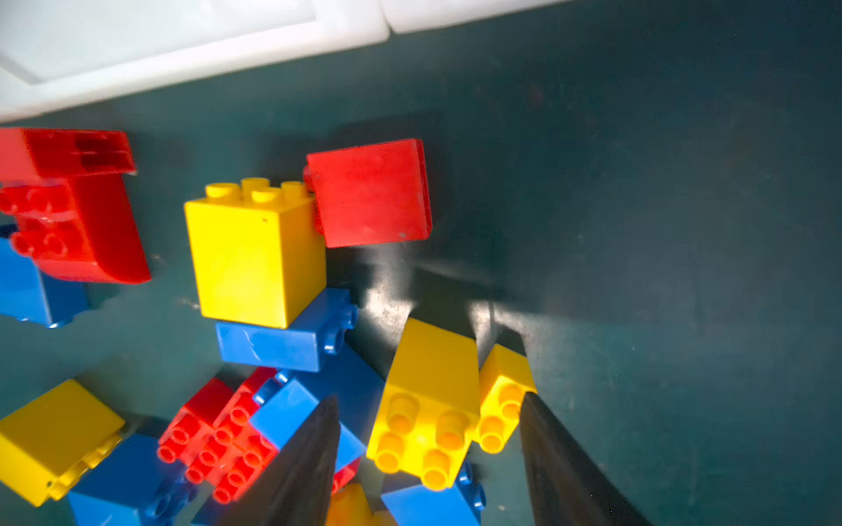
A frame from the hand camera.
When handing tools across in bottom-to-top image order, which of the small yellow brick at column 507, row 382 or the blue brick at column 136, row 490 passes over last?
the small yellow brick

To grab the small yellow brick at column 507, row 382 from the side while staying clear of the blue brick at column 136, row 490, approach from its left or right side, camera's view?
right

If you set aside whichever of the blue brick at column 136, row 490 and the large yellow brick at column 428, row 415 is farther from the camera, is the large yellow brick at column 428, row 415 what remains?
yes

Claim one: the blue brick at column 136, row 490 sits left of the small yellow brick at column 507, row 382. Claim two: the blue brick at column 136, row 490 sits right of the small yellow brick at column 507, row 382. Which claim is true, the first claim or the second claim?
the first claim

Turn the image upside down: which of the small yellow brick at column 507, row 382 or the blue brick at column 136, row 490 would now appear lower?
the small yellow brick

